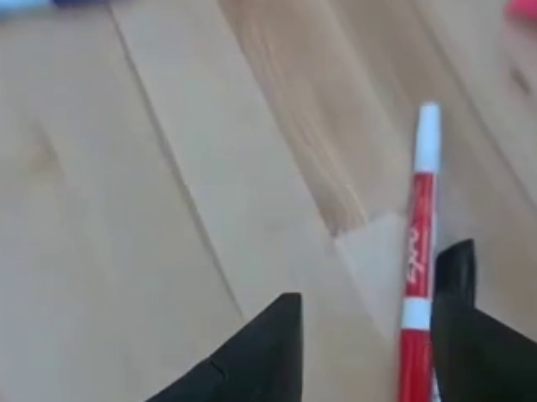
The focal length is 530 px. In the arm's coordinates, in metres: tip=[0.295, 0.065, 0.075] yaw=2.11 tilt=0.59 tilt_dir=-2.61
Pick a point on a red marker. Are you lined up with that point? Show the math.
Red marker: pixel (415, 366)
Where the gripper would land: (344, 326)
Offset right in the image ≈ 0.025 m
Offset up in the image ≈ -0.015 m
Image right, in the arm's axes = (cos(yaw), sin(yaw)) = (cos(2.11), sin(2.11)) = (-0.513, 0.858)
Image up, in the arm's axes = (-sin(yaw), cos(yaw)) = (-0.858, -0.513)
Move = offset right × image right + offset up × image up = 0.025 × (-0.513, 0.858) + (-0.015) × (-0.858, -0.513) = (0.000, 0.029) m
Goal = tip + move = (0.295, 0.065) + (0.000, 0.029) = (0.295, 0.094) m
Distance to move = √(0.000² + 0.029²) = 0.029 m
Lined up (within 0.02 m)? 0.029 ≥ 0.02, so no
